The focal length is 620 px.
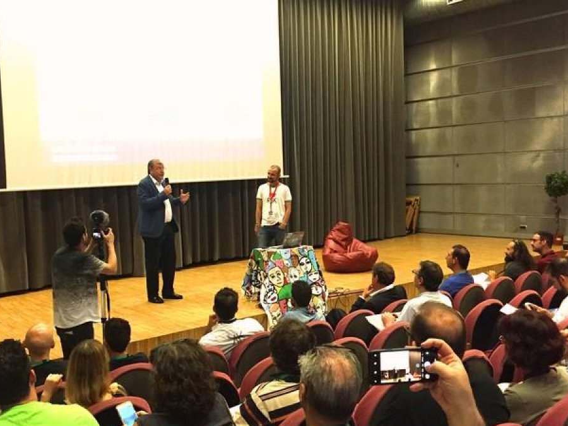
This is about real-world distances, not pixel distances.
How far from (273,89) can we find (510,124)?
4.01 m

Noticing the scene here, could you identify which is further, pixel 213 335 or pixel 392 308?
pixel 392 308

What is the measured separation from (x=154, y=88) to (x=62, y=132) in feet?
4.12

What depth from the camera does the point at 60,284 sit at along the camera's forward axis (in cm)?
359

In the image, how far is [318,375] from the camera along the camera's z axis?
150cm

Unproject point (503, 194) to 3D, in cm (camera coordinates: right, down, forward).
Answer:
(354, -31, 1010)

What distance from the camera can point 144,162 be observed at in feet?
23.9

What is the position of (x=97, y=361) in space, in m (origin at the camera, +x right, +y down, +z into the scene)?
(-0.68, 0.54, 2.20)

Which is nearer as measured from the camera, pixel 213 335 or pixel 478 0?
pixel 213 335

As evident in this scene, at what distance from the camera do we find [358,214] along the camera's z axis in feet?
33.2

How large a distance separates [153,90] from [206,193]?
1645mm

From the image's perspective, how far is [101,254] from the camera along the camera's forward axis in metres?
4.08

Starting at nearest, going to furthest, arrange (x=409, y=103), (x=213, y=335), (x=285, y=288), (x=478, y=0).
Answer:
(x=213, y=335) → (x=285, y=288) → (x=478, y=0) → (x=409, y=103)

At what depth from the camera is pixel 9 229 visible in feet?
21.6

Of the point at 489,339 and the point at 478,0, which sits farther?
the point at 478,0

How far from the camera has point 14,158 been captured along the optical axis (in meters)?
6.32

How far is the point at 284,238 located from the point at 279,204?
730mm

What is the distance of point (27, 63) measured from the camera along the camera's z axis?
6.37m

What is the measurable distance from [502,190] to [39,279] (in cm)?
719

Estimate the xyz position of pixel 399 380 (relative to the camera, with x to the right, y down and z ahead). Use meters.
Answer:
(0.26, 0.38, 1.40)

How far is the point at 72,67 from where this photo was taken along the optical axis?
6646 millimetres

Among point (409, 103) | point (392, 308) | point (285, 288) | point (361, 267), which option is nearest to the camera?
point (392, 308)

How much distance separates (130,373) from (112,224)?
201 inches
